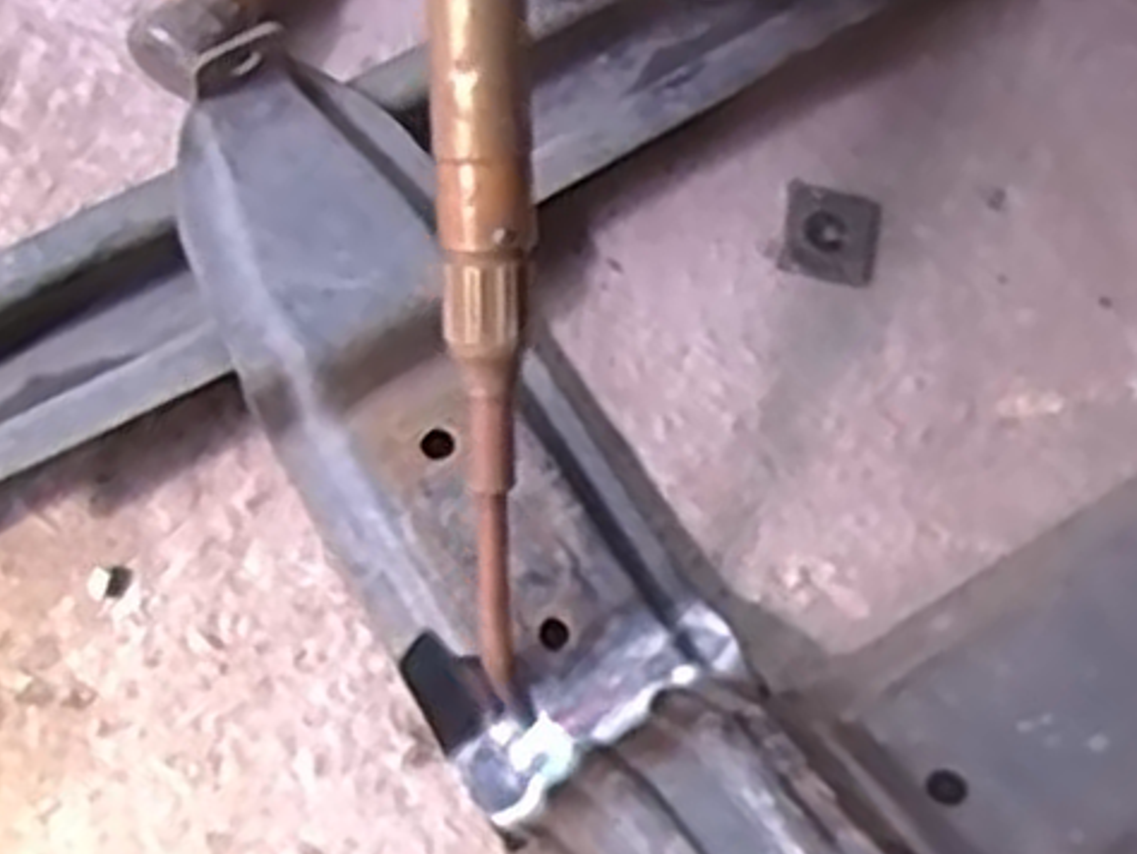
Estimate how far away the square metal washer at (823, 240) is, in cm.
59.1
